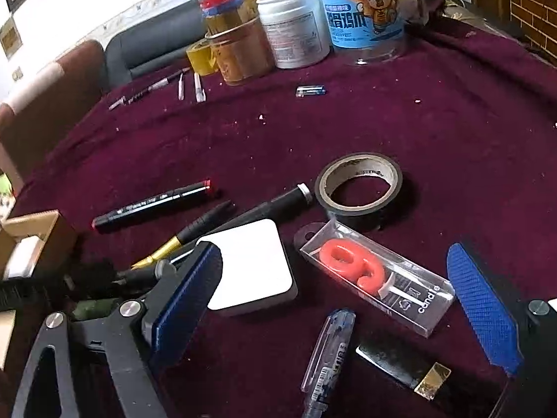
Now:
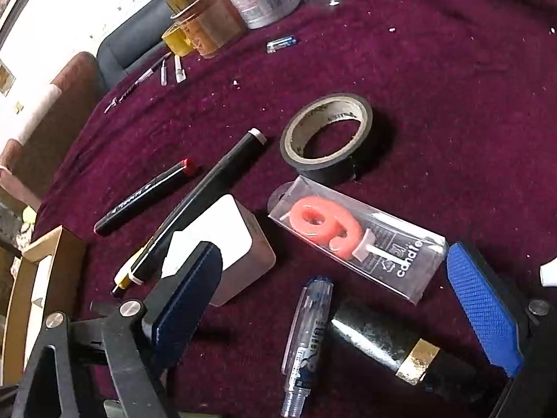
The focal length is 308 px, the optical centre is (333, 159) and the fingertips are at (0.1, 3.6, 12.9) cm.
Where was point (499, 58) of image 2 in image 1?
[509, 144]
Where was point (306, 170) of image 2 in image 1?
[337, 214]
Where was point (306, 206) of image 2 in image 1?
[336, 245]
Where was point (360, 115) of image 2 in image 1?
[390, 176]
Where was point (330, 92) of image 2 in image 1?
[362, 149]
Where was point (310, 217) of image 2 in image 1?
[340, 256]
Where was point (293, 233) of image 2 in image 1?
[322, 268]
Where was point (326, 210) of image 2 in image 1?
[355, 252]
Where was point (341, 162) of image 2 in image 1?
[371, 214]
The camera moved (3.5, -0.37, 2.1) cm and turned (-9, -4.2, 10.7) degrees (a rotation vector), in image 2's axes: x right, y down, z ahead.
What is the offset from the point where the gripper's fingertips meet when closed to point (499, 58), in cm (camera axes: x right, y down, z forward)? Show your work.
Same point in image 1: (509, 144)
Lens distortion: significant, but it mostly cancels in the depth
Without the rotation = (509, 144) rotated by (9, 4.2, -10.7) degrees = (535, 56)
Disparity in x = 535 - 499 = 36 px
Pixels from centre = 535 - 333 = 202 px
Depth = (focal length * move right - pixels from centre * move ahead) / disparity = (308 * 3.5 - 202 * 2.1) / 36 = (1078 - 424.2) / 36 = 653.8 / 36 = 18.2 cm
Right of the camera ≈ 11.5 cm
Down from the camera ≈ -7.0 cm
Offset = (right, down, depth) - fingertips = (11.5, -7.0, 18.2) - (0.1, 3.6, 12.9) = (11.4, -10.6, 5.3) cm
Would the fingertips close on that exact spot? no
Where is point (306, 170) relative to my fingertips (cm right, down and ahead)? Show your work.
Same point in image 1: (337, 214)
Lens distortion: small
Without the rotation = (337, 214) rotated by (9, 4.2, -10.7) degrees = (365, 162)
Disparity in x = 365 - 306 = 59 px
Pixels from centre = 365 - 333 = 32 px
Depth = (focal length * move right - pixels from centre * move ahead) / disparity = (308 * 3.5 - 32 * 2.1) / 59 = (1078 - 67.2) / 59 = 1010.8 / 59 = 17.1 cm
Right of the camera = (x - centre x) * depth / focal length = (306 - 333) * 17.1 / 308 = -1.5 cm
Down from the camera = (y - centre y) * depth / focal length = (170 - 159) * 17.1 / 308 = 0.6 cm
Offset = (right, down, depth) - fingertips = (-1.5, 0.6, 17.1) - (0.1, 3.6, 12.9) = (-1.6, -3.0, 4.2) cm
Would the fingertips close on that exact spot? no
